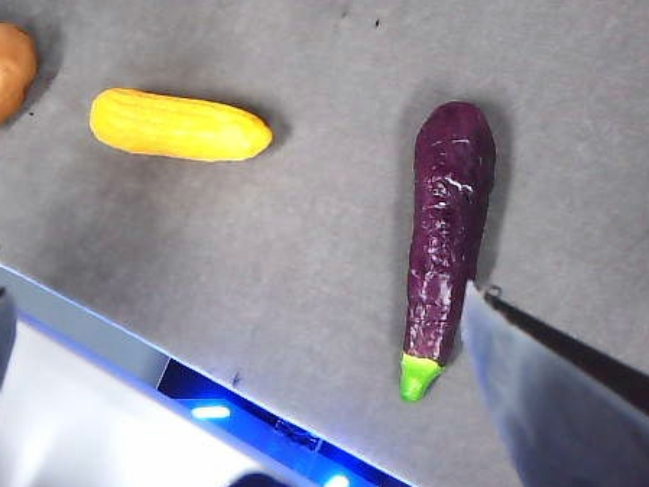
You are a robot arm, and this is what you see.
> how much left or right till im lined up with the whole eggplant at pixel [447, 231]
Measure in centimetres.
right by 11 cm
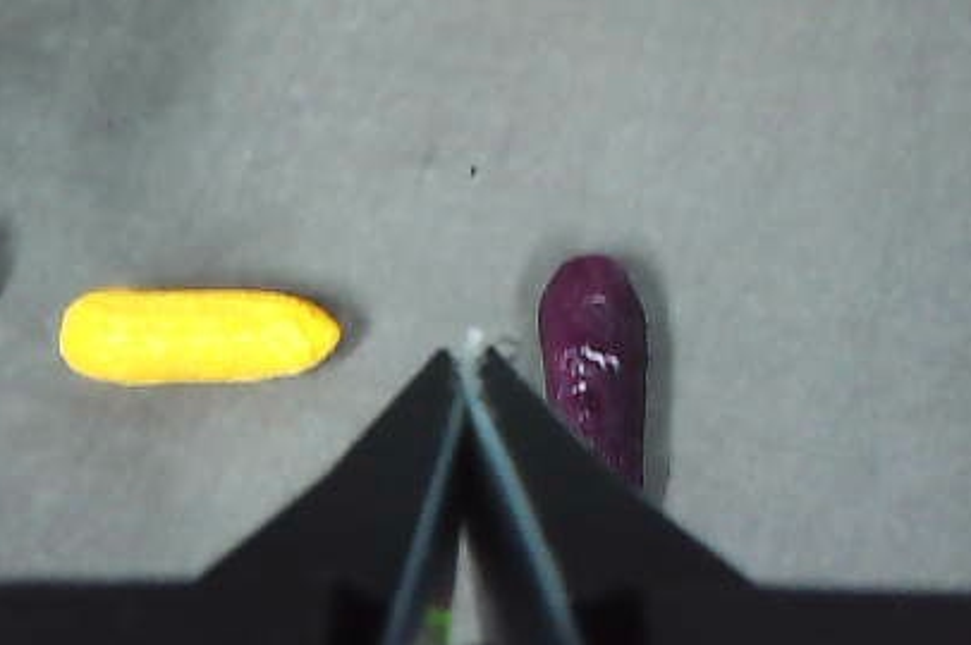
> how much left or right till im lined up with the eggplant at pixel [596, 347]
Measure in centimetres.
right by 5 cm
